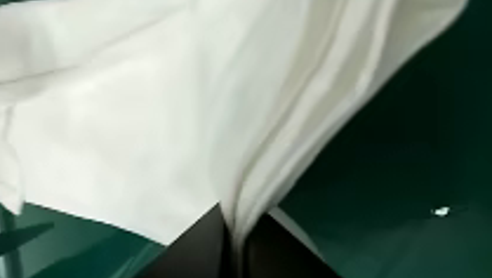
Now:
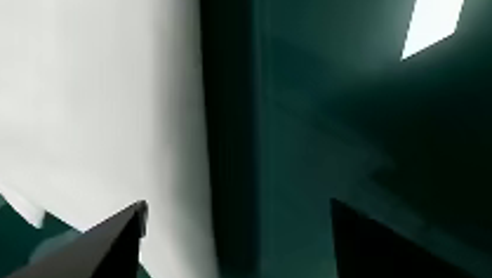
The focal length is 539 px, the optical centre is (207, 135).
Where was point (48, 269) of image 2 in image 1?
on the gripper
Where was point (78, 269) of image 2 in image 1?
on the gripper
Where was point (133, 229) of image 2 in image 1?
on the gripper
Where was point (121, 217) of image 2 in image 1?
on the gripper
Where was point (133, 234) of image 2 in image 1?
on the gripper
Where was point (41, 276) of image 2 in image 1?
on the gripper
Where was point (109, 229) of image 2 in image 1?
on the gripper
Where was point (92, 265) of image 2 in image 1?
on the gripper
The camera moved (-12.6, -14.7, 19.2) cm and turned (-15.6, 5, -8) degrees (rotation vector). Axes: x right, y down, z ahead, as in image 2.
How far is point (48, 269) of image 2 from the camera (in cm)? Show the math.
Match in image 1: it moves with the camera, so can't triangulate
Depth by eye ≈ 11.6 cm
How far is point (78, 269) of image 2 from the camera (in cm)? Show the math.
Match in image 1: it moves with the camera, so can't triangulate
Depth by eye ≈ 11.6 cm
